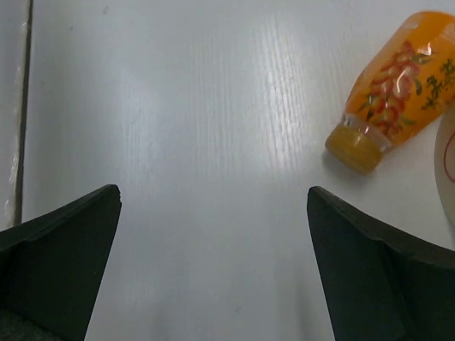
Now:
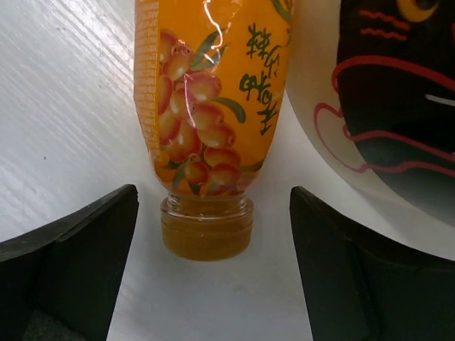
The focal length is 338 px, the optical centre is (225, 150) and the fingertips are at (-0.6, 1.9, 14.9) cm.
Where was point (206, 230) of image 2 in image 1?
[361, 140]
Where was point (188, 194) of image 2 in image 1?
[362, 119]
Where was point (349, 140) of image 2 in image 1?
out of view
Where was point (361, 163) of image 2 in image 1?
out of view
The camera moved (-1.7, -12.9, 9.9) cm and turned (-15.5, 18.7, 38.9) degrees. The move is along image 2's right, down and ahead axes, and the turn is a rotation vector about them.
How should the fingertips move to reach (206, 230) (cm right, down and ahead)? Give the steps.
Same point in image 1: (361, 140)
Lens distortion: small
Corrected for the turn = (361, 140) rotated by (15.5, -18.7, -38.9) degrees = (190, 6)
Shift in y = 6 − 230 = -224 px
Pixels from centre = 6 − 150 = -144 px
Depth = (focal length × move down − pixels from centre × move ahead) / shift = (338 × (-12.9) − (-144) × 9.9) / (-224) = (-4360.2 − (-1425.6)) / (-224) = -2934.6 / (-224) = 13.1 cm
Right of the camera = (x − centre x) × depth / focal length = (206 − 225) × 13.1 / 338 = -0.7 cm
Down from the camera = (y − centre y) × depth / focal length = (230 − 150) × 13.1 / 338 = 3.1 cm
Offset = (right, down, depth) − fingertips = (-0.7, 3.1, 13.1) − (-0.6, 1.9, 14.9) = (-0.1, 1.2, -1.8) cm
Would the fingertips close on that exact spot? yes
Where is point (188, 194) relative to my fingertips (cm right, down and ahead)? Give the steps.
Same point in image 1: (362, 119)
Lens distortion: small
Corrected for the turn = (362, 119) rotated by (15.5, -18.7, -38.9) degrees = (178, -14)
Shift in y = -14 − 194 = -208 px
Pixels from centre = -14 − 150 = -164 px
Depth = (focal length × move down − pixels from centre × move ahead) / shift = (338 × (-12.9) − (-164) × 9.9) / (-208) = (-4360.2 − (-1623.6)) / (-208) = -2736.6 / (-208) = 13.2 cm
Right of the camera = (x − centre x) × depth / focal length = (188 − 225) × 13.2 / 338 = -1.4 cm
Down from the camera = (y − centre y) × depth / focal length = (194 − 150) × 13.2 / 338 = 1.7 cm
Offset = (right, down, depth) − fingertips = (-1.4, 1.7, 13.2) − (-0.6, 1.9, 14.9) = (-0.8, -0.2, -1.7) cm
Would the fingertips close on that exact spot? maybe
